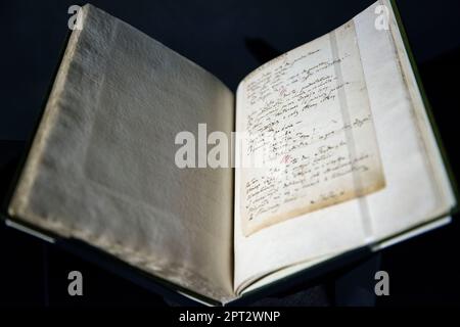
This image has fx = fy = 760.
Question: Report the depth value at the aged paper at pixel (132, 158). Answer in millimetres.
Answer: Roughly 799 mm from the viewpoint.

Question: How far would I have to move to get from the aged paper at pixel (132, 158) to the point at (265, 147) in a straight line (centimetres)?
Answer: About 16.2 cm apart.

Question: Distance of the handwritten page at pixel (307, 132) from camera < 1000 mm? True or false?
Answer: True

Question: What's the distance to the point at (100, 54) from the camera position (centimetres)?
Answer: Somewhere near 85.3 cm.

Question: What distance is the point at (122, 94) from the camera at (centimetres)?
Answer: About 84.5 cm.

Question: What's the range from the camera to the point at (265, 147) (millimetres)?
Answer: Estimated at 875 mm.

